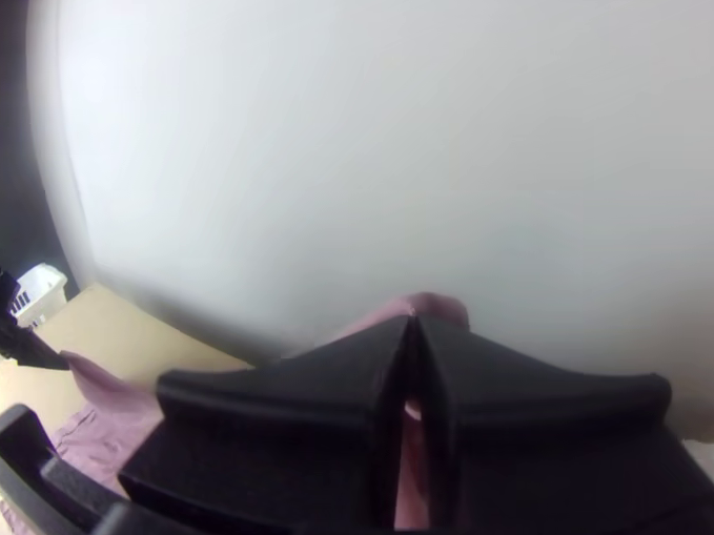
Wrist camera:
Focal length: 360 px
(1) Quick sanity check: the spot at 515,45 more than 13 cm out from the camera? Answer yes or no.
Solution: yes
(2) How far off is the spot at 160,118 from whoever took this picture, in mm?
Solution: 499 mm
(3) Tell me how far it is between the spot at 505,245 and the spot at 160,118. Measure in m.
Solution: 0.554 m
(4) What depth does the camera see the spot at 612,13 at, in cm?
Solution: 19.4 cm
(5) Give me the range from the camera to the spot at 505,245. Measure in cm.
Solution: 35.5 cm
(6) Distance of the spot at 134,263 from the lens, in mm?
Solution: 760 mm
